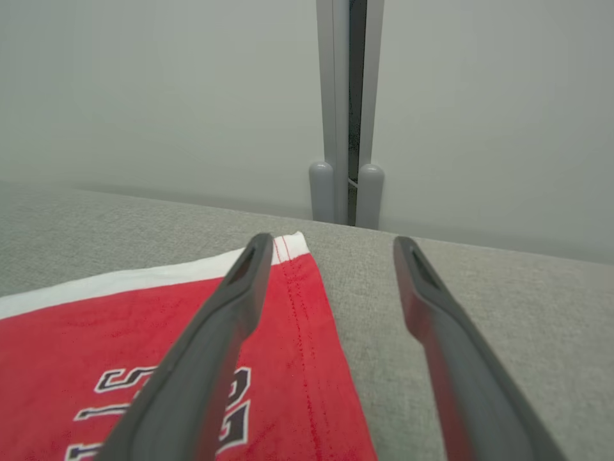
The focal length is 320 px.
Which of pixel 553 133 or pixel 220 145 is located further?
pixel 220 145

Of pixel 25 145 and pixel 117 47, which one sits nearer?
pixel 117 47

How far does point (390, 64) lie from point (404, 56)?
18 millimetres

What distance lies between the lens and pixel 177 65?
423 mm

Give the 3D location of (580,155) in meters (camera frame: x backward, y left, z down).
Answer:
(-0.348, -0.338, -0.093)

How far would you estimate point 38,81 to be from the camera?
508 mm

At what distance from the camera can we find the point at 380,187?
1.502 feet

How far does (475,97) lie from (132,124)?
0.502 meters

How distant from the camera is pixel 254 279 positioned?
3.45 inches

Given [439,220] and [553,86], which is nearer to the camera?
[553,86]

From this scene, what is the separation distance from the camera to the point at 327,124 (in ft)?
1.373

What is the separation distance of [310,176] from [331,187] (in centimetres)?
3.6

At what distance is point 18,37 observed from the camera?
463 mm

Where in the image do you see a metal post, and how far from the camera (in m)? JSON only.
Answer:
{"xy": [340, 109], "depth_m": 0.405}

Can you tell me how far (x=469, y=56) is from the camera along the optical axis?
32.4 centimetres

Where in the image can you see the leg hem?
[304,300]

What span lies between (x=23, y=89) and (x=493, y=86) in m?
0.707

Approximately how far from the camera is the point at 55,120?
1.817 feet

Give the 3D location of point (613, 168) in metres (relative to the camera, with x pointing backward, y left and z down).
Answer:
(-0.343, -0.381, -0.077)
